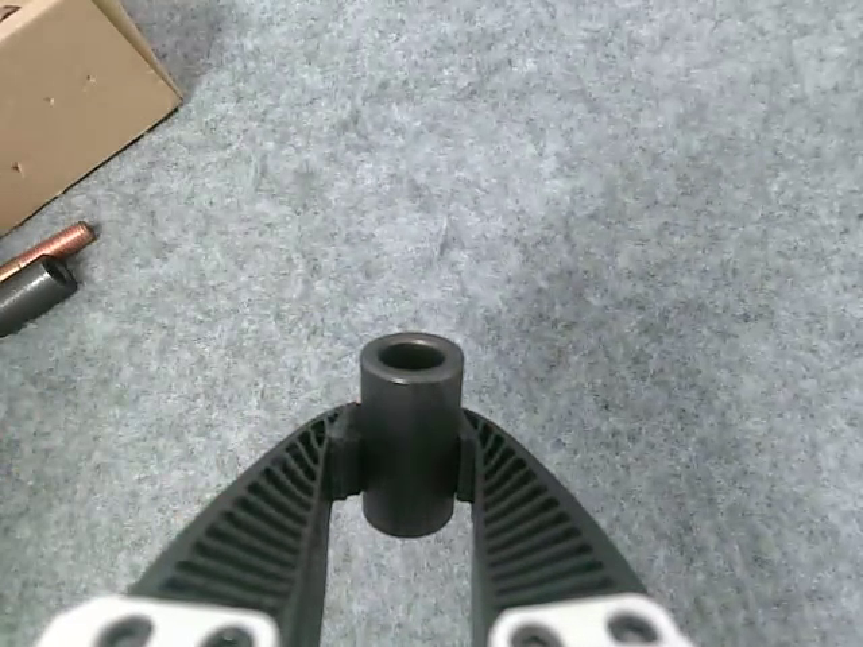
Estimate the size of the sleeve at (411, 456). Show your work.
True size ≈ 4.2 cm
Endpoints: (411, 332), (411, 537)
Size in the image = 537 − 332 = 205 px
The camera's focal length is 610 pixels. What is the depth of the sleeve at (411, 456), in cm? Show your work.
Distance from the camera = focal length × true size / size in the image = 610 × 4.2 / 205 = 12.5 cm
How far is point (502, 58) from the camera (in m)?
0.253
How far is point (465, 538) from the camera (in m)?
0.204
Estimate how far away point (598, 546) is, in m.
0.088
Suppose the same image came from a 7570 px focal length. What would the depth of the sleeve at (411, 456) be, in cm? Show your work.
Distance from the camera = focal length × true size / size in the image = 7570 × 4.2 / 205 = 155.1 cm
